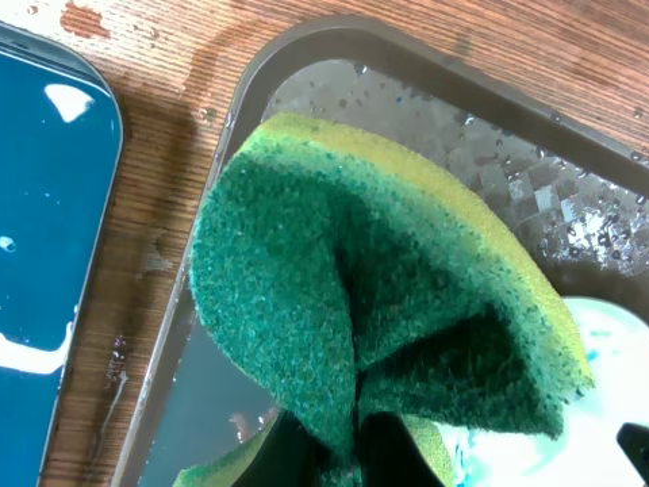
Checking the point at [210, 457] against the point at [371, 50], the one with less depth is the point at [371, 50].
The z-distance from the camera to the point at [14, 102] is 17 cm.
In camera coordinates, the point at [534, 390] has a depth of 7 cm.
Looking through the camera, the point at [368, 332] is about 8 cm away.
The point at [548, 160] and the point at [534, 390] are 18 cm apart.
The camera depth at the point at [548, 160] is 21 cm.
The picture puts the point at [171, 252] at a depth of 20 cm.
